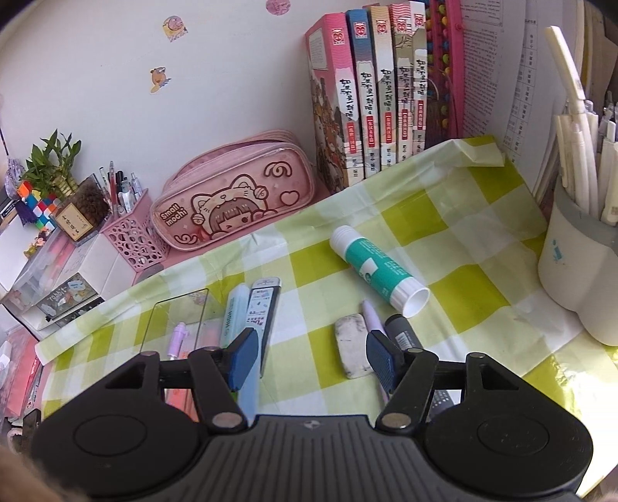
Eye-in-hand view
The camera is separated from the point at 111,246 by 14.8 in.
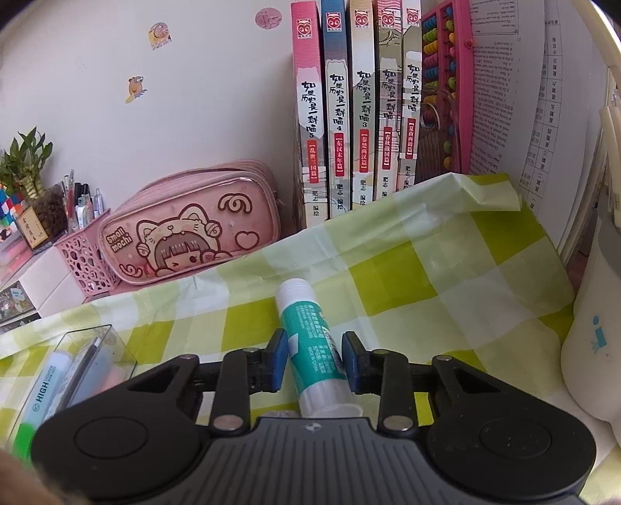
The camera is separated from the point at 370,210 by 8.2 in.
